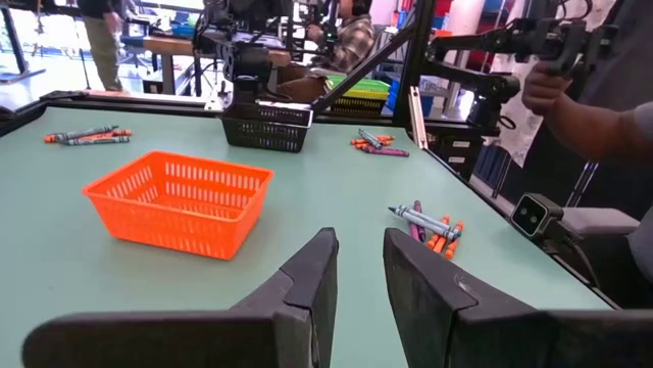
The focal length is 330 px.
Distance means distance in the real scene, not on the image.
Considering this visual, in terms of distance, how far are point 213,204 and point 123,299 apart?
162 mm

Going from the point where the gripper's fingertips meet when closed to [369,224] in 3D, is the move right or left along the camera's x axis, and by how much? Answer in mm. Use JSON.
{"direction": "right", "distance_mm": 38}

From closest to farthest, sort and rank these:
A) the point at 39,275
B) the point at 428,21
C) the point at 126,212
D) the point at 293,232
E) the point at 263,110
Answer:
1. the point at 39,275
2. the point at 126,212
3. the point at 293,232
4. the point at 263,110
5. the point at 428,21

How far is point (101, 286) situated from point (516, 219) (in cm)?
45.2

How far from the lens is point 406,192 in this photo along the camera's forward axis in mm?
491

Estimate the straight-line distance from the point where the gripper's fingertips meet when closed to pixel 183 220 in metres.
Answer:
0.230

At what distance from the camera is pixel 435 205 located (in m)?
0.467

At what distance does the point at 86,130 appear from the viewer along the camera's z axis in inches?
21.14

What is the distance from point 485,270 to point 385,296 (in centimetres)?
13.0

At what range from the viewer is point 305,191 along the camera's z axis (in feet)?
1.462

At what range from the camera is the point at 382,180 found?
51.5cm

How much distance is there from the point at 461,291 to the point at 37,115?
2.495 ft

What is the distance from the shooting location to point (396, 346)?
0.818 ft

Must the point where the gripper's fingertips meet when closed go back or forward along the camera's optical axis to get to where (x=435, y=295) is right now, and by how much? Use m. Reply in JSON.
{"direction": "back", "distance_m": 0.044}

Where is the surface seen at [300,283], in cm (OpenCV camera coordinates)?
(-0.6, 2.0, 6.9)

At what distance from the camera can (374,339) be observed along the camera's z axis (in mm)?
252

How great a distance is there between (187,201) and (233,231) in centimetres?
13.6

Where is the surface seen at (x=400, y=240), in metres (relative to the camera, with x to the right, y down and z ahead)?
(0.020, 0.015, 0.095)

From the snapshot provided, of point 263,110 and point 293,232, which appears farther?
point 263,110

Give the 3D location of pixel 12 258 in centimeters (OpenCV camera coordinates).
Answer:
(-25.7, 5.6, 26.5)

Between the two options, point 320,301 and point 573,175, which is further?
point 573,175

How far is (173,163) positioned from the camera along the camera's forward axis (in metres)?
0.388

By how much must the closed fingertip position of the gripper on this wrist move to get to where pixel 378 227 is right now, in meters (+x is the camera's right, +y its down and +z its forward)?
(0.047, 0.027, 0.285)

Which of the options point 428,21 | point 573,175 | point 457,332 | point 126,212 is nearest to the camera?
point 457,332

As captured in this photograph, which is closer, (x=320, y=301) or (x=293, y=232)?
(x=320, y=301)

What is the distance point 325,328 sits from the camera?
7.4 cm

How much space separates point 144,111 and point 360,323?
648 millimetres
